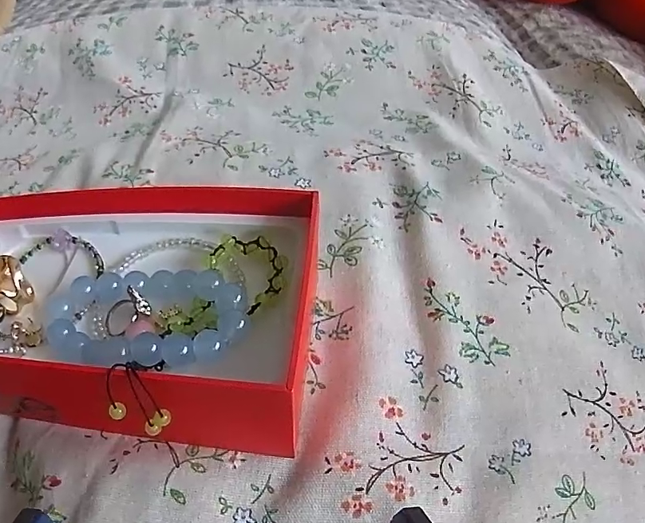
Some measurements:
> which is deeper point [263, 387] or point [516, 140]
Point [516, 140].
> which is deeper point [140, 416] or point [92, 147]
Point [92, 147].
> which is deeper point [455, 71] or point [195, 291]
Point [455, 71].
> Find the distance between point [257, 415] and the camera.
It's roughly 0.153 meters from the lens.
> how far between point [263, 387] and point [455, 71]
~0.356 meters
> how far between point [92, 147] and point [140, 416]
About 0.255 meters.
